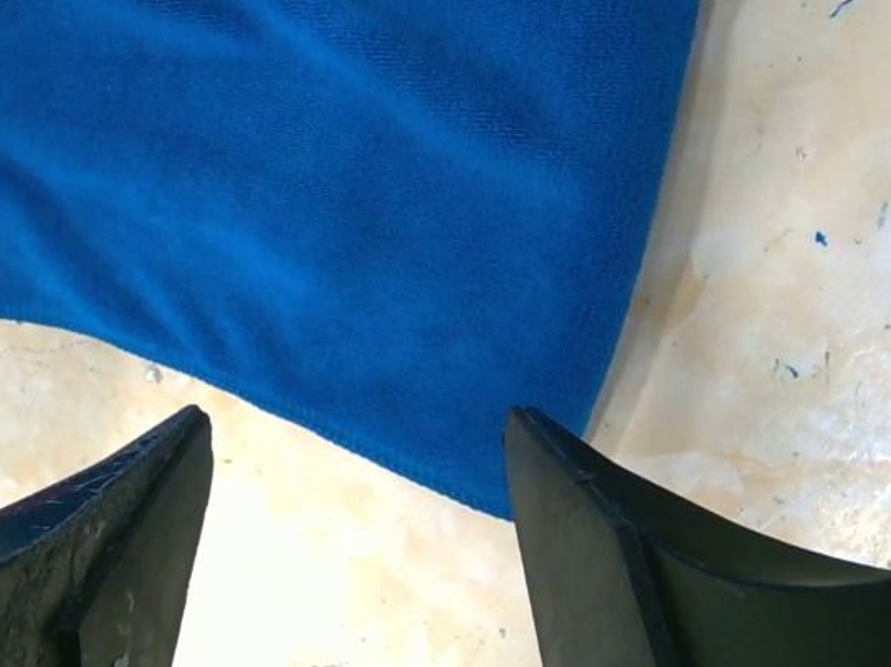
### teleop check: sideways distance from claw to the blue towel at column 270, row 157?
I'd say 1.2 in to the left.

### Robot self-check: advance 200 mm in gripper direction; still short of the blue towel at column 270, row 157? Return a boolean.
False

